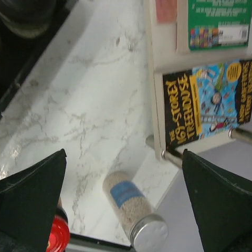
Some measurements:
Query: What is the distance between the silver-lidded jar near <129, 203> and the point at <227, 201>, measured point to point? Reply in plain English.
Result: Roughly 26.3 cm.
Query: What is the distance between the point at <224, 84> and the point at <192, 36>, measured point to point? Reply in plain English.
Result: Roughly 10.5 cm.
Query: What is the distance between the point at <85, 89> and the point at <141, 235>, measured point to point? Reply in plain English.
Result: Roughly 23.9 cm.
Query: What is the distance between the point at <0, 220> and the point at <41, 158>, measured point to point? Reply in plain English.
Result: Roughly 29.5 cm.
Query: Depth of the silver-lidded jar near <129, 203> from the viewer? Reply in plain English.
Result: About 32.5 cm.
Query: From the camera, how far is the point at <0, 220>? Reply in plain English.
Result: Maybe 7.2 cm.
